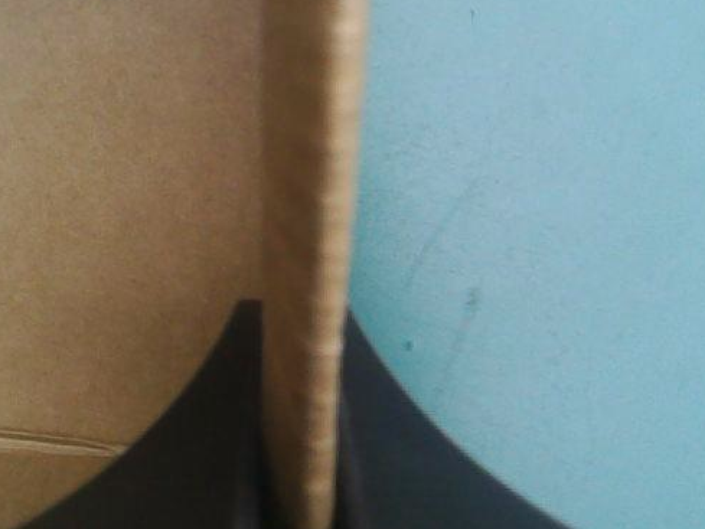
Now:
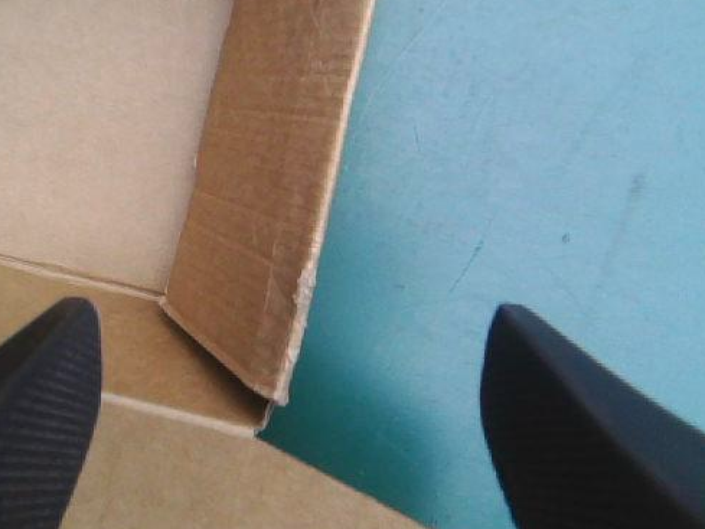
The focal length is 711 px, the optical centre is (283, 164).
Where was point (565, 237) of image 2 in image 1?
[409, 343]
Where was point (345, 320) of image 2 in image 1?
hidden
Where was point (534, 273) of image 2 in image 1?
hidden
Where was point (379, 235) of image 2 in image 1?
hidden
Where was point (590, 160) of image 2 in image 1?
[431, 274]
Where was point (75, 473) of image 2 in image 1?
on the gripper
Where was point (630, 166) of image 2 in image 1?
[466, 280]
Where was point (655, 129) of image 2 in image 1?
[488, 247]
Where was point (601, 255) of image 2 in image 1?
[442, 361]
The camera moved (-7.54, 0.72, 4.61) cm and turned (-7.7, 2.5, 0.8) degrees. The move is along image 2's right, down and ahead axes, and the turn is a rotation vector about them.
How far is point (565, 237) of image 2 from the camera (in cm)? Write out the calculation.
In image 1: (409, 343)
Lens distortion: small
Corrected for the turn = (409, 343) rotated by (7.7, -2.5, -0.8) degrees = (376, 242)
Shift in x = 376 - 565 = -189 px
Pixels from centre = 376 - 283 = 93 px
Depth = (focal length × move right - pixels from centre × move ahead) / shift = (711 × (-7.54) - 93 × 4.61) / (-189) = (-5360.94 - 428.73) / (-189) = -5789.67 / (-189) = 30.6 cm
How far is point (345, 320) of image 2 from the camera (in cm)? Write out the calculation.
In image 1: hidden, so can't triangulate
Estimated depth ≈ 31.2 cm
